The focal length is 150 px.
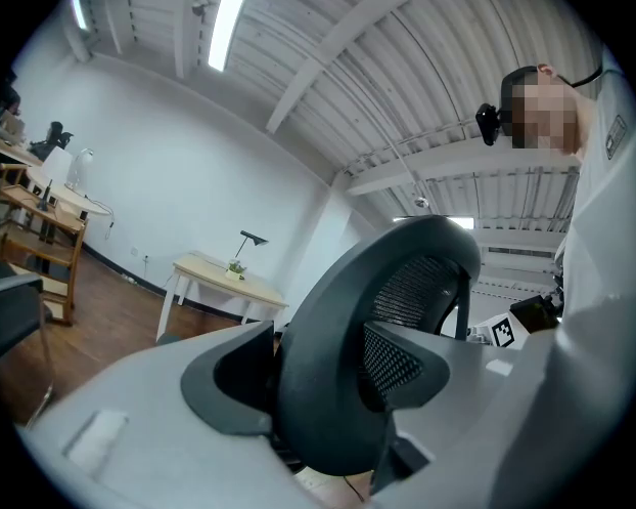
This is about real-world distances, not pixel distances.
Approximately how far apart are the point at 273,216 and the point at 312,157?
1191mm

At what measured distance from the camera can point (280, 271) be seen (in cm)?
231.1

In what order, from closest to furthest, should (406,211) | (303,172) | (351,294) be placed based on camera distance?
(351,294) → (303,172) → (406,211)

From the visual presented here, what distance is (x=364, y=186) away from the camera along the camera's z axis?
2252mm

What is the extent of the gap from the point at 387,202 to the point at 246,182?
8.556 feet

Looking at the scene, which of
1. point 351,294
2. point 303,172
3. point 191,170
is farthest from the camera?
point 303,172

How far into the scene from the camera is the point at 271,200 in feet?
6.923

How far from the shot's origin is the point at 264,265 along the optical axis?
85.04 inches

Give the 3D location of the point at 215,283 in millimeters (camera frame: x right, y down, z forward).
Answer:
(-748, 213, 992)

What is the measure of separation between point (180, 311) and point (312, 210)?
2.357 meters

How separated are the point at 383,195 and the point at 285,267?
7.472 ft

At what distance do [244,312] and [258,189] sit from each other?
5.789ft

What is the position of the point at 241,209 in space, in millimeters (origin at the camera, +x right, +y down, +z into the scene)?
(-1025, -604, 1896)

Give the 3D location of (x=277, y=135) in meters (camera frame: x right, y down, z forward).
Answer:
(-0.596, -1.762, 1.898)

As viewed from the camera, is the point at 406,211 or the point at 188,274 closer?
the point at 188,274

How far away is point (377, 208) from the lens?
3.264m

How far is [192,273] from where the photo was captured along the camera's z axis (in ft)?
2.951

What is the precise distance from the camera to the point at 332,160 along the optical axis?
2.403 metres

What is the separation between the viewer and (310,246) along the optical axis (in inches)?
90.05

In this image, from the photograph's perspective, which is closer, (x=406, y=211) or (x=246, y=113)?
(x=246, y=113)

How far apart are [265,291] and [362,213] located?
2.490 meters

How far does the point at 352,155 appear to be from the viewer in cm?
213.3

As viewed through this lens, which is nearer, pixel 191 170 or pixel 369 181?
pixel 191 170
